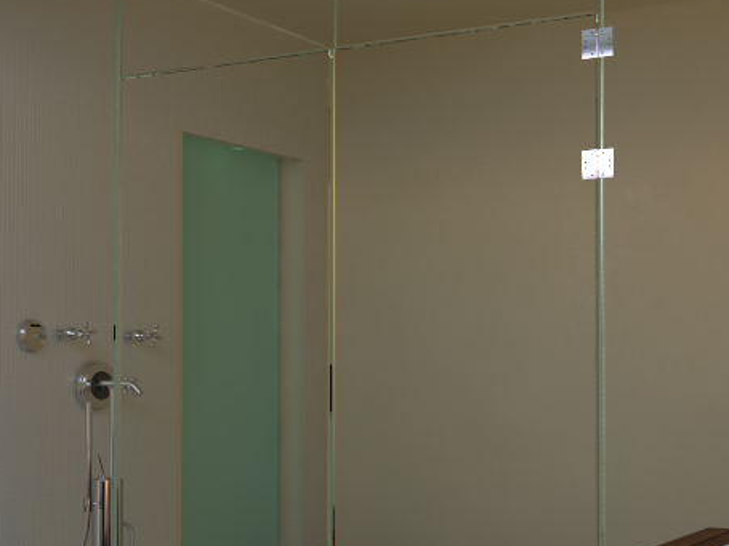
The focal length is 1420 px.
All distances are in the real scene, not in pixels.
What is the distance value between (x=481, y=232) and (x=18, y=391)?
1504 millimetres

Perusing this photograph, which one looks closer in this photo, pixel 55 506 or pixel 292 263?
pixel 292 263

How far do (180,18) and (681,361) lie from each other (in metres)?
1.65

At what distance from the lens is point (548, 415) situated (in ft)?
10.9

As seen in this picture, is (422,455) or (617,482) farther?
(422,455)

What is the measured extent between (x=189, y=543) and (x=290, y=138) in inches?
43.9

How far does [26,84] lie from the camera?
4146mm

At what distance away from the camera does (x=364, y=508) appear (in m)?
3.54

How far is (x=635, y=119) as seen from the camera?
3.30m

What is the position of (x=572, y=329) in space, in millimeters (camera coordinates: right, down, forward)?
(471, 130, 3321)

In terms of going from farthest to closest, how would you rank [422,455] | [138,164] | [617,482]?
[138,164], [422,455], [617,482]

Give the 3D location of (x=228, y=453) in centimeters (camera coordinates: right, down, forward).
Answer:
(-36, 48, 373)

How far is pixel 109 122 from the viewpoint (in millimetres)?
3987

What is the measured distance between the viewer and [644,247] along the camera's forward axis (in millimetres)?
3260

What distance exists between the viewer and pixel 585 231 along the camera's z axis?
3325mm

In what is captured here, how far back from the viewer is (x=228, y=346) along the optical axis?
3749mm

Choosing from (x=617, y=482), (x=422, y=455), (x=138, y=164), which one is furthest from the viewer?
(x=138, y=164)

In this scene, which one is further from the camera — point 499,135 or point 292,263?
point 292,263

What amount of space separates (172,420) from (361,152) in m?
0.89

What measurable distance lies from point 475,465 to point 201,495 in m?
0.79

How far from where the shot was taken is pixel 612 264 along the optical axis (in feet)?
10.8

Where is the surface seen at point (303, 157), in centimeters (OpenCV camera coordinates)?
(-16, -30, 368)

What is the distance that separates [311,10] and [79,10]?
30.6 inches
